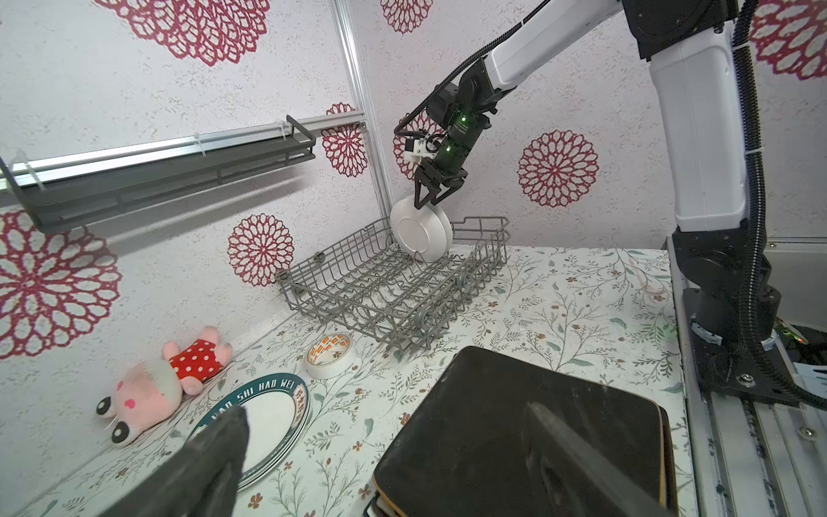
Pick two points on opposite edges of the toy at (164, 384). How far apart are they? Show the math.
Real span ≈ 9.3 cm
Opposite edges: (147, 360), (179, 404)
Apparent span = sqrt((179 - 147)^2 + (404 - 360)^2) = 54 px
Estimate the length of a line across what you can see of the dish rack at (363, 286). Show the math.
Real span ≈ 52.3 cm
Opposite edges: (280, 285), (488, 281)
Apparent span = sqrt((488 - 280)^2 + (285 - 281)^2) = 208 px
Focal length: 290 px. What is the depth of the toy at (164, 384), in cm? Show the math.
Distance from the camera = focal length * real span / apparent span = 290 * 9.3 / 54 = 49.9 cm
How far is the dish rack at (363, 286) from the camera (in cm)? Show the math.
Distance from the camera = focal length * real span / apparent span = 290 * 52.3 / 208 = 72.9 cm
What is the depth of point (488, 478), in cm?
25.8
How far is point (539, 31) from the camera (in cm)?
39.8
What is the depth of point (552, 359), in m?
0.417
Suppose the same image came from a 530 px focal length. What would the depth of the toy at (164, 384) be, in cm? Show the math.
Distance from the camera = focal length * real span / apparent span = 530 * 9.3 / 54 = 91.3 cm
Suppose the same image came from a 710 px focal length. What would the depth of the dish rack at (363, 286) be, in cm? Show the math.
Distance from the camera = focal length * real span / apparent span = 710 * 52.3 / 208 = 178.5 cm
